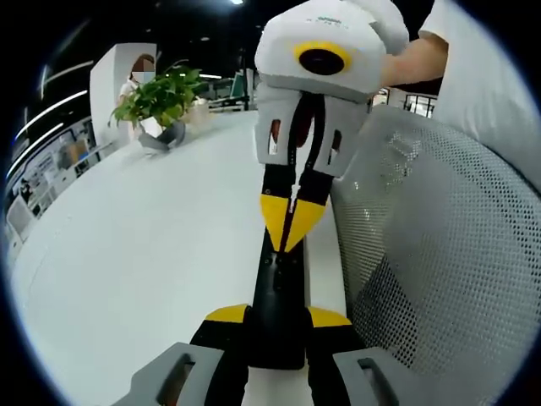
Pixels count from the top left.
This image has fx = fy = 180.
Q1. I need the actual distance from the slim black plastic remote at (276,291) to the grey pot at (163,135), not the on-screen one. Measure in millimeters. Leave out the unit.
A1. 620

Q2. In terms of depth, which comes first from the camera: the surface at (394,271) or the grey pot at (163,135)?
A2. surface at (394,271)

Q3. does the green plant at (158,99) sit closer to the lens than the slim black plastic remote at (276,291) does
(yes/no)
A3. no

Q4. What's the depth of the surface at (201,233) in this frame? Measure in millimeters. Leave out the unit.
A4. 190

Q5. From the camera, how far is the wide white table at (144,245)? Measure in millimeters. Leave out the unit.
A5. 169

